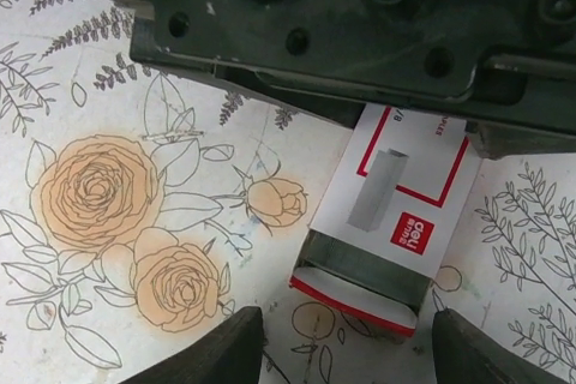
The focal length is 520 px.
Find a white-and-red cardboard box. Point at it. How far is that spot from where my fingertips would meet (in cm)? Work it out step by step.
Where the fingertips would meet: pixel (346, 322), depth ≈ 14.9 cm
White-and-red cardboard box: pixel (388, 215), depth ≈ 14.9 cm
Ahead = object depth − fingertip depth = 14.9 − 14.9 = 0.0 cm
Right of the fingertips ≈ 1.2 cm
Down from the fingertips ≈ -3.1 cm
Distance = √(ahead² + right² + down²) = √(0.0² + 1.2² + (-3.1)²) = 3.3 cm
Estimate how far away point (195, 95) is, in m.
0.170
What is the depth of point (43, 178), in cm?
16.4
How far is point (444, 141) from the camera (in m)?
0.155
